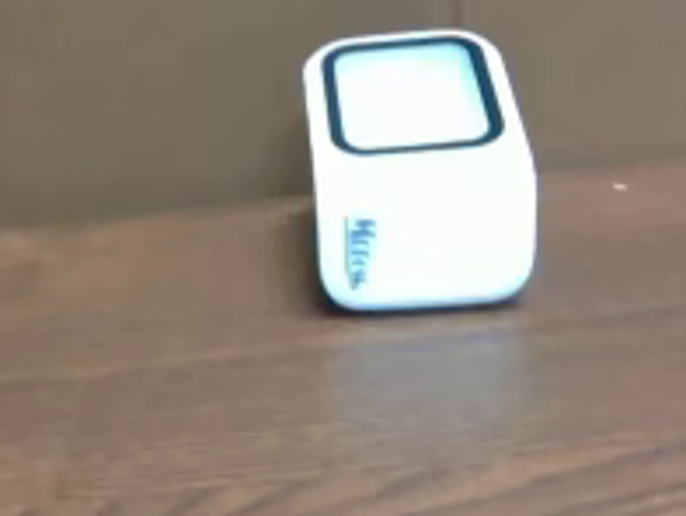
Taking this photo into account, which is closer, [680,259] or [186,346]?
[186,346]

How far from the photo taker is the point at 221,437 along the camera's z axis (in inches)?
16.76

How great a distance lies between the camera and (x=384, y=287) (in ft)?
1.641

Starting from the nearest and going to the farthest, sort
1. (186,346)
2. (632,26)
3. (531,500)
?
(531,500) → (186,346) → (632,26)

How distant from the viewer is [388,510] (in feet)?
1.267

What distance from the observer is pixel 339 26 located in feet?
1.995

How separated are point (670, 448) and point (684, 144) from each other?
11.22 inches

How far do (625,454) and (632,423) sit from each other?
21 mm

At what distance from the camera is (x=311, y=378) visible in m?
0.464

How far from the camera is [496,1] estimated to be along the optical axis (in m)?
0.617

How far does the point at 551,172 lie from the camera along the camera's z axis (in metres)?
0.647

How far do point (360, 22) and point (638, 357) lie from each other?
0.235 m

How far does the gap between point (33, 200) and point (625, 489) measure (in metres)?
0.365

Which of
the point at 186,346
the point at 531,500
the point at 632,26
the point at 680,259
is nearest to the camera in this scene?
the point at 531,500

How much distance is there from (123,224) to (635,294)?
0.259 m

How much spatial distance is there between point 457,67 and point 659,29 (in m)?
0.145

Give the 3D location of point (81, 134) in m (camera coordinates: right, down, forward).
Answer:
(-0.142, -0.068, 0.611)

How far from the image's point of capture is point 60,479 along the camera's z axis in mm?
402

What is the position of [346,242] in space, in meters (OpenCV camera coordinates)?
(-0.001, -0.006, 0.493)

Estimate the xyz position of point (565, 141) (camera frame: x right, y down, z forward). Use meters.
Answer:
(0.114, -0.060, 0.653)

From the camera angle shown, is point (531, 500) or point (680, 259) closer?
point (531, 500)

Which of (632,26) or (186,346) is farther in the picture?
(632,26)

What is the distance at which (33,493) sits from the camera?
0.395 metres
